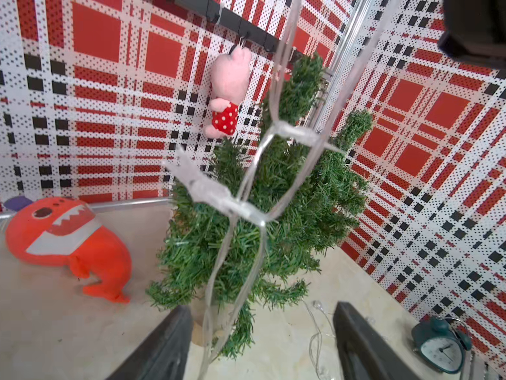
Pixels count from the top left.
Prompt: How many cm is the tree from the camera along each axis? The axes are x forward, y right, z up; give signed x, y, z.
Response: (43.1, 9.8, -6.5)

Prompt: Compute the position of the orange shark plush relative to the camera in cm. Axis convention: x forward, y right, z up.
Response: (33.7, -32.0, -6.3)

